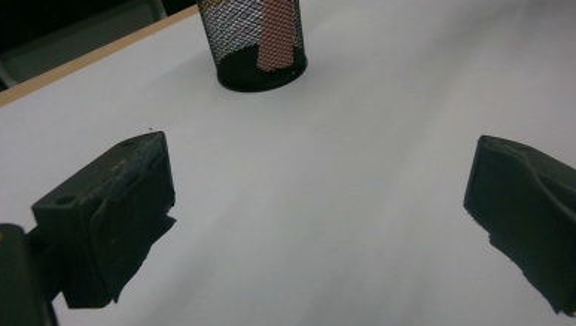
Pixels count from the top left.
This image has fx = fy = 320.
As for point <386, 146> and point <18, 60>, the farther away is point <18, 60>.
The distance between the lens and point <491, 165> is 7.8 centimeters.
The estimated depth of point <308, 163> from the camera is 20.0 centimeters.
The z-distance from the camera to point <244, 283> is 14.8 centimeters.
Of point <253, 104> and point <253, 182>, the more remote from the camera is point <253, 104>.
Measured point to point, point <18, 60> and point <386, 146> are 169.6 centimeters apart.
